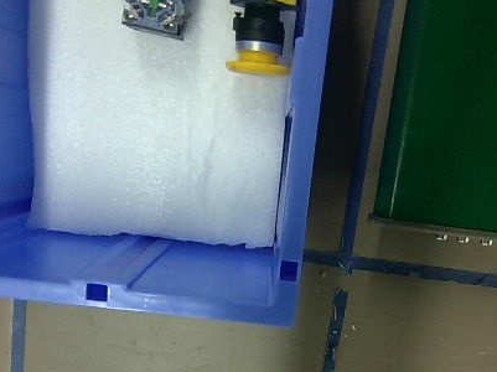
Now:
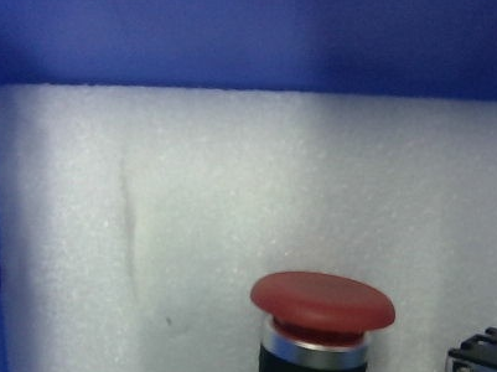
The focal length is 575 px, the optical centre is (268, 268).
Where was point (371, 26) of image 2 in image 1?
out of view
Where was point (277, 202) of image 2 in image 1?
out of view
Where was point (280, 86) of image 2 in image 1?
out of view
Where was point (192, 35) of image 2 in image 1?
out of view
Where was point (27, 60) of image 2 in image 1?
out of view
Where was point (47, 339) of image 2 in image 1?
out of view
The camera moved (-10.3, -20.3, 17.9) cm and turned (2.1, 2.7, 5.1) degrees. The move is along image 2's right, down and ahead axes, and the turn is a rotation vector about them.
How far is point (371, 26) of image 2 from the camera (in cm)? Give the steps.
Match in image 1: out of view, so can't triangulate
Depth ≈ 14.1 cm
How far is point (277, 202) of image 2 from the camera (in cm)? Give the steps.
Match in image 1: out of view, so can't triangulate
Depth ≈ 17.3 cm
